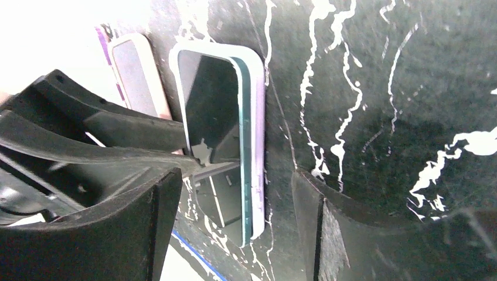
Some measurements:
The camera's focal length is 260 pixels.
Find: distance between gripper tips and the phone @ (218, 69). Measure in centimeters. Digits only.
6.3
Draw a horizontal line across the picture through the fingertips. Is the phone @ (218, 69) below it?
no
